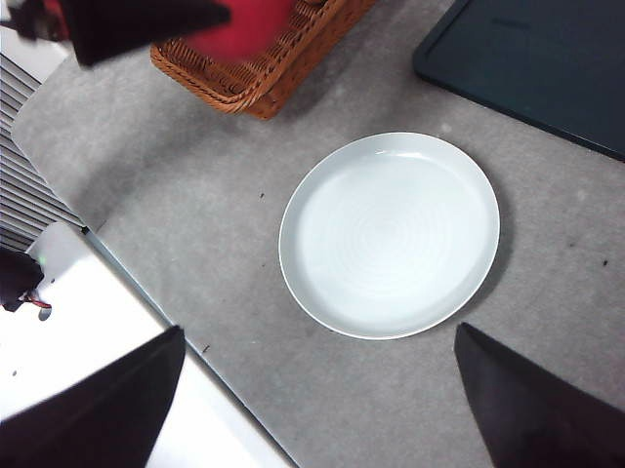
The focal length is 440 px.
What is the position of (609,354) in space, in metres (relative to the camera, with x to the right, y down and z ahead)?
(0.190, 0.080, 0.289)

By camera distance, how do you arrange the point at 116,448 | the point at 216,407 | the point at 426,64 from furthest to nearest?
the point at 426,64 → the point at 216,407 → the point at 116,448

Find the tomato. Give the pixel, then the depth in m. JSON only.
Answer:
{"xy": [244, 23], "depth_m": 0.264}

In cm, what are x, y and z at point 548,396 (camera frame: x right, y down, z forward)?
(4.2, 3.1, 8.2)

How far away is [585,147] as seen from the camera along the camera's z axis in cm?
34.5

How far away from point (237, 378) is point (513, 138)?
1.018 ft

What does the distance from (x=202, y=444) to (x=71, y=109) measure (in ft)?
1.689

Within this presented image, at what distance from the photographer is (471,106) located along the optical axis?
1.302ft

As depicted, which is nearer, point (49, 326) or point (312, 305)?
point (312, 305)

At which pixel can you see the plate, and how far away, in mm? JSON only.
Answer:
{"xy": [391, 234], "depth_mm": 376}

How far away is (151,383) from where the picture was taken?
102 millimetres

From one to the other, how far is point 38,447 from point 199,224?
1.335 feet

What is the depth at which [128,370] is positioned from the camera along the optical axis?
0.310 ft

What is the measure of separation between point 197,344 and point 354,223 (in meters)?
0.183

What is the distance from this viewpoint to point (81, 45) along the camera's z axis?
0.233 metres

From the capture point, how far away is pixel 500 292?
12.95 inches

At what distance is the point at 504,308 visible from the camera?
324 mm

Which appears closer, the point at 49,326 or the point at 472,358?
the point at 472,358

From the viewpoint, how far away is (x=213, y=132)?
1.674 ft
